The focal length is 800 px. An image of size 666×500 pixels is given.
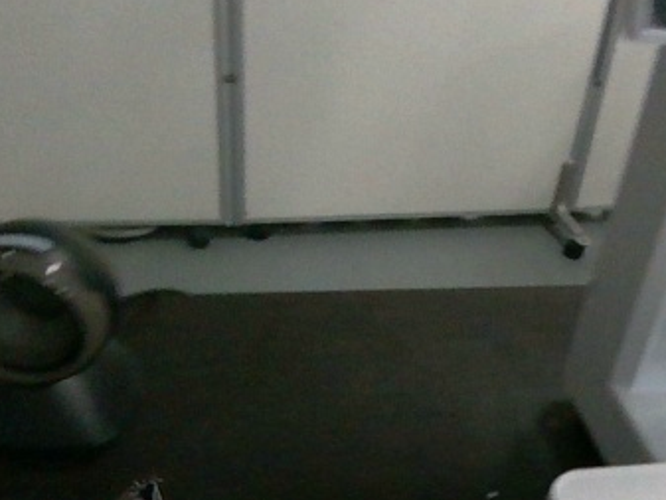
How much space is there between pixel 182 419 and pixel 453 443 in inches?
6.86

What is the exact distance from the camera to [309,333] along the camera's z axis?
59.7cm

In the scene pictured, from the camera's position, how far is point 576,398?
0.52 meters

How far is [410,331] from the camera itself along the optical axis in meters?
0.60

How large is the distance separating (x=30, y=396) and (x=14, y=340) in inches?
1.35

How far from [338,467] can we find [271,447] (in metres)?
0.04

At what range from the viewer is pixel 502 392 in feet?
1.79

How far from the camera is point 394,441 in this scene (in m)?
0.50

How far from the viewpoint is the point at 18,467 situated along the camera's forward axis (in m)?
0.47

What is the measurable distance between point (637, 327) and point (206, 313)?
317mm

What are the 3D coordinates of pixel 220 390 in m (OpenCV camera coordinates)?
(-0.075, 0.095, 0.539)

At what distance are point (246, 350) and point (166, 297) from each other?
92mm

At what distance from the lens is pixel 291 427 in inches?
20.12

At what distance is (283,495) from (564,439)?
18.9cm

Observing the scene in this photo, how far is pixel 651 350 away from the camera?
17.34 inches

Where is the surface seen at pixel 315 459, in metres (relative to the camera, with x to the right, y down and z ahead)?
(-0.011, 0.130, 0.487)

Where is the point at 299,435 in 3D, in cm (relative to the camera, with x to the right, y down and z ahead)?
(-2.1, 11.9, 50.4)

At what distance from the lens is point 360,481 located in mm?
473
